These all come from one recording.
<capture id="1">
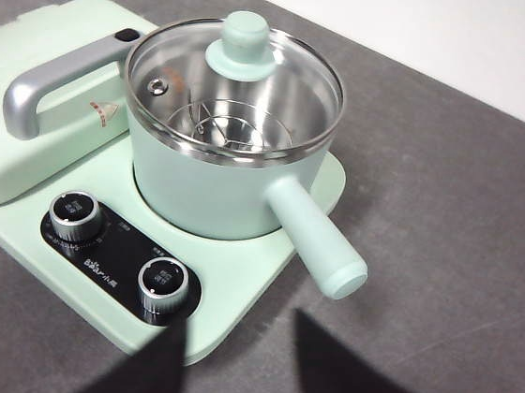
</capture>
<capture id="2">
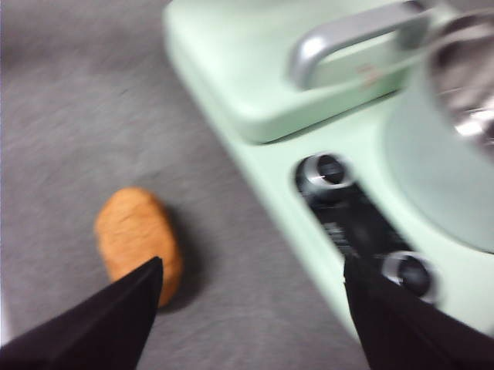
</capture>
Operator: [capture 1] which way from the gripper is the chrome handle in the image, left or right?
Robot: left
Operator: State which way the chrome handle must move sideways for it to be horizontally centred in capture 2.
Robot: left
